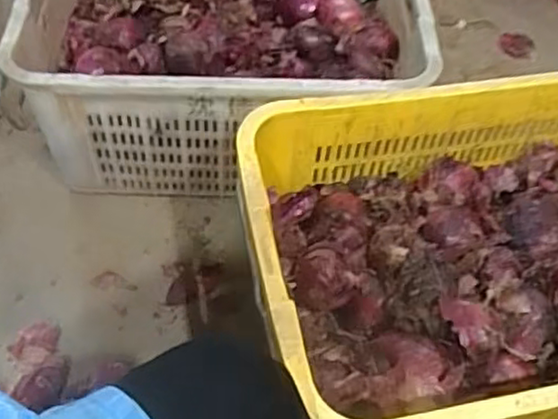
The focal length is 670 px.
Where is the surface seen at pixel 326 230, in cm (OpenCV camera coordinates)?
(5.9, 2.7, 84.2)

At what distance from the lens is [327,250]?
2.675 feet

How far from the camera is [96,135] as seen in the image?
38.32 inches

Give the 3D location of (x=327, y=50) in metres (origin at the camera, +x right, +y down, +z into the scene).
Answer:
(0.075, -0.245, 1.057)

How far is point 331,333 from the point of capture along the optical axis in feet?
2.737

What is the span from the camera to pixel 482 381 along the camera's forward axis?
31.80 inches

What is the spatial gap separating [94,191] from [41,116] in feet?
0.625

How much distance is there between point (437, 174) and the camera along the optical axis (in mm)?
908

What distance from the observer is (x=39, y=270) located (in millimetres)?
1044

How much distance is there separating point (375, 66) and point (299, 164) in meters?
0.221

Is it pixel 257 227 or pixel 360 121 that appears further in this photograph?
pixel 360 121

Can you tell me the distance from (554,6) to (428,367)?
1087 mm

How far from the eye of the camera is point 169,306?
101.2cm

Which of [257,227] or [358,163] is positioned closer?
[257,227]

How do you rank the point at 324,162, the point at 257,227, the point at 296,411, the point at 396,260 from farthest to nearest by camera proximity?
the point at 324,162, the point at 396,260, the point at 257,227, the point at 296,411

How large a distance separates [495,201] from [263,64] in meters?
0.397

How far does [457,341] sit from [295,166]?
12.62 inches

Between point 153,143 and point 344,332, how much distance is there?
0.395 meters

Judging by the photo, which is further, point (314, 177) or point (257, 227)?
point (314, 177)

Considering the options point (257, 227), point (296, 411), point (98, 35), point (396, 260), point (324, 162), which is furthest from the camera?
point (98, 35)

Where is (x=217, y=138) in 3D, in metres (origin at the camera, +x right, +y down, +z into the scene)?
(-0.089, -0.104, 0.982)

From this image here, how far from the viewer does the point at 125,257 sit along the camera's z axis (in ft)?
3.502

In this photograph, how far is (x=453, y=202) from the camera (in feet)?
2.876
